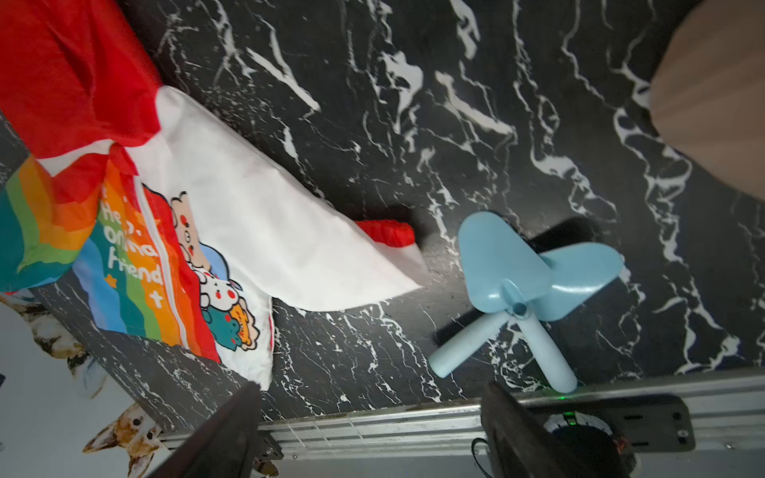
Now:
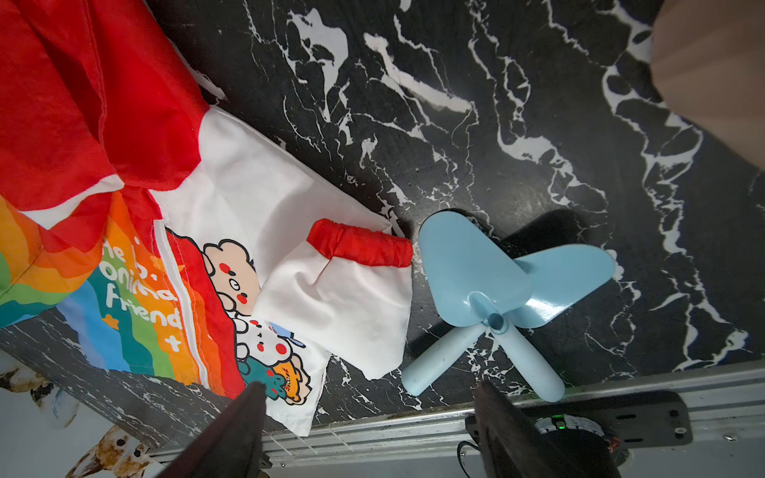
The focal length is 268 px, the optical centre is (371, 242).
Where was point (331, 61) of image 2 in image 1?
[408, 89]
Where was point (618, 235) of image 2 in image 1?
[626, 243]
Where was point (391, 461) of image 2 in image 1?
[403, 459]
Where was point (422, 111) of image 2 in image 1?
[473, 131]
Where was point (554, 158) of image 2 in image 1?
[574, 174]
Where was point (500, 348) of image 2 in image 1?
[519, 341]
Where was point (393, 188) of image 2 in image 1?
[442, 189]
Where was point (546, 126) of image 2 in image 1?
[569, 149]
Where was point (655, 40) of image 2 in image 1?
[652, 92]
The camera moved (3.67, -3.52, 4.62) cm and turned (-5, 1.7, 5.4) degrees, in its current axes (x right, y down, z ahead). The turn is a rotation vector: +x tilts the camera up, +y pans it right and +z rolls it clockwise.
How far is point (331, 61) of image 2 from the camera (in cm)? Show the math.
In image 1: (408, 89)
Lens distortion: small, but non-square pixels can throw off triangulation
Estimated depth ≈ 16.6 cm
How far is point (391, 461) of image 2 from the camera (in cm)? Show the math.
In image 1: (403, 459)
Lens distortion: small, but non-square pixels can throw off triangulation
Estimated depth ≈ 41.7 cm
